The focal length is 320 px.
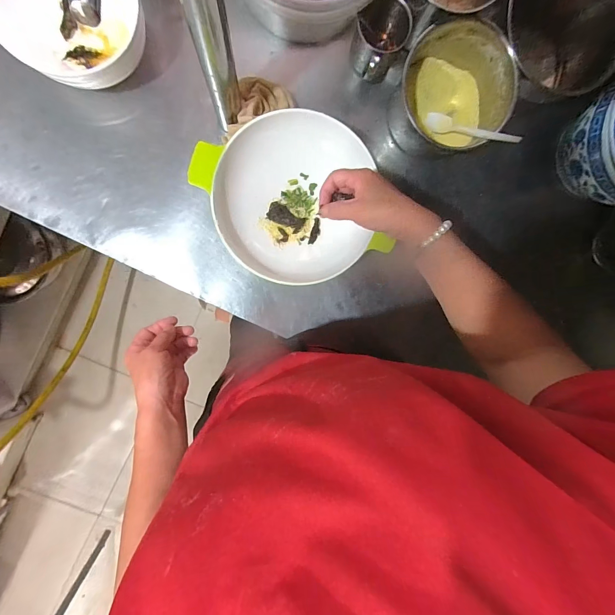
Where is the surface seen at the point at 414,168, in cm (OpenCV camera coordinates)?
(16.7, -21.8, 49.6)

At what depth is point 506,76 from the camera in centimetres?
42.3

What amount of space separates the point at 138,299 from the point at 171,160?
3.005 ft

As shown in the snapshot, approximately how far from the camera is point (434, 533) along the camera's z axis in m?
0.147

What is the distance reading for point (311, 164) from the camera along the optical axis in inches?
17.97

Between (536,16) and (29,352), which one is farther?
(29,352)

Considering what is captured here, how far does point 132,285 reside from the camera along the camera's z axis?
47.97 inches

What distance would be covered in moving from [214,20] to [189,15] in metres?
0.021

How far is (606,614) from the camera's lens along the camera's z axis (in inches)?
4.48

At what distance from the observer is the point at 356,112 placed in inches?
19.53

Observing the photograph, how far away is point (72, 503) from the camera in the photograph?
129.7 cm

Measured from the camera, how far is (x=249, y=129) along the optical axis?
1.345 ft

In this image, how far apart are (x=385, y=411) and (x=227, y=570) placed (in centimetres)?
12.7

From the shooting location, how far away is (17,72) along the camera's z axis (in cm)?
41.6

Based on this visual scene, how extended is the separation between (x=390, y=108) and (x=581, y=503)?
51.2cm

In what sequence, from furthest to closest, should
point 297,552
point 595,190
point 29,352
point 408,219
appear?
point 29,352 > point 595,190 > point 408,219 > point 297,552

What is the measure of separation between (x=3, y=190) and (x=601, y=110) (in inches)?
32.41

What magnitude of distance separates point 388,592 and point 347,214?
327 mm

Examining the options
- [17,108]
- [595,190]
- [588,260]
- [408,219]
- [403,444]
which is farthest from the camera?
[588,260]

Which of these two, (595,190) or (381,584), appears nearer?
(381,584)

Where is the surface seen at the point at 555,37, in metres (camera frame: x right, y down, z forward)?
(0.370, -0.403, 0.472)

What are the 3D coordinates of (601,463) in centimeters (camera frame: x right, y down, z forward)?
(13.7, 7.3, 14.8)

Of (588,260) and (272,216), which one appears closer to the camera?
(272,216)
